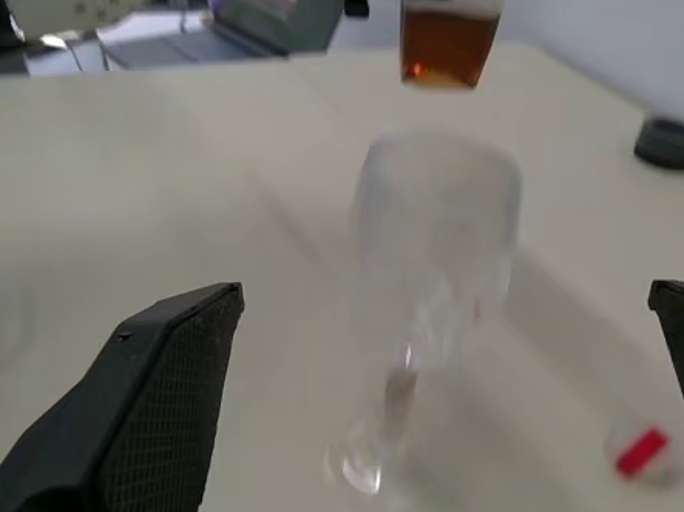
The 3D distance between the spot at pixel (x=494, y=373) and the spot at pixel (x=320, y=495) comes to 126 millimetres.
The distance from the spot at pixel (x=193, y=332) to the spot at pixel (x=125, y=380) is 15 millimetres.
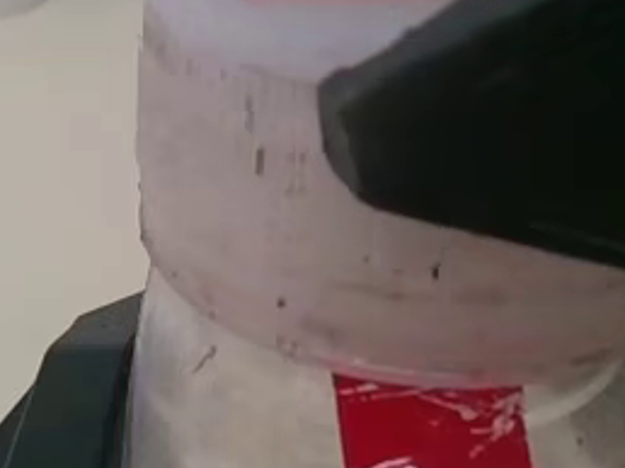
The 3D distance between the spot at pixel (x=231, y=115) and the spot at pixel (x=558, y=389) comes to 28 millimetres.
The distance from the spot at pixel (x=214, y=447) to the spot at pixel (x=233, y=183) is 18 millimetres.
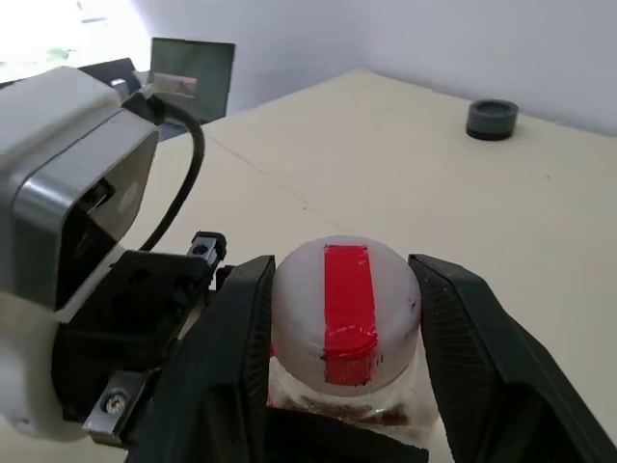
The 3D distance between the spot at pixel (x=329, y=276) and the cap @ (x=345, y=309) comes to 10 millimetres.
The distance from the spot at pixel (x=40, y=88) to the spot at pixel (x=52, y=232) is 37 millimetres.
